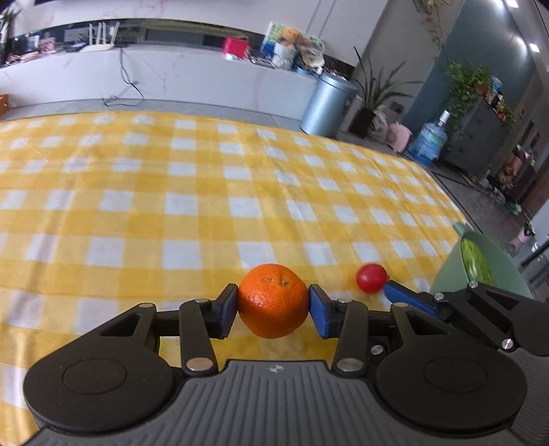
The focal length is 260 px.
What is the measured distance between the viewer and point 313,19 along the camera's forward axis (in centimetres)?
129.6

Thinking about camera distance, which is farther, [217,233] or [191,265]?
[217,233]

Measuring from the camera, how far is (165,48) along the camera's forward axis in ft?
3.607

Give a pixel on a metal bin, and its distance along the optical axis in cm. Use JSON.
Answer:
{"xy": [327, 105], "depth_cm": 136.4}

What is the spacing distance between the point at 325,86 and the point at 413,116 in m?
1.381

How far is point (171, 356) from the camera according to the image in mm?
133

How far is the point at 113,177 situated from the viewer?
218 millimetres

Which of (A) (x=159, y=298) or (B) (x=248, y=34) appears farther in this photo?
(B) (x=248, y=34)

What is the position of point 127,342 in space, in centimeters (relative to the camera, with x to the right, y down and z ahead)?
(-4.4, 3.4, 6.2)

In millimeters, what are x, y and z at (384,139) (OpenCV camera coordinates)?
(931, -766, 1955)

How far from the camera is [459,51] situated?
152.5 cm

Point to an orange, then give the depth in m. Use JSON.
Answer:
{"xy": [272, 300], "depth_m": 0.127}

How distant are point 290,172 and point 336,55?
1.776 m

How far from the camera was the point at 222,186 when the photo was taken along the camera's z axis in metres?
0.260

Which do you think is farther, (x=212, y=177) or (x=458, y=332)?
(x=212, y=177)

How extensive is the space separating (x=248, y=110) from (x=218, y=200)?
4.730ft

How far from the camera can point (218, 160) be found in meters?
0.291

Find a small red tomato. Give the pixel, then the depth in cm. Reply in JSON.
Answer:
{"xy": [371, 277], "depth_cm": 21.4}

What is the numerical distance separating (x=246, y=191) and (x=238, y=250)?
3.19 inches

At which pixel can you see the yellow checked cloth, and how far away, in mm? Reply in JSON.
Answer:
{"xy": [206, 192], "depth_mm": 247}

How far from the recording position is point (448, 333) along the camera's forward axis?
0.066 m
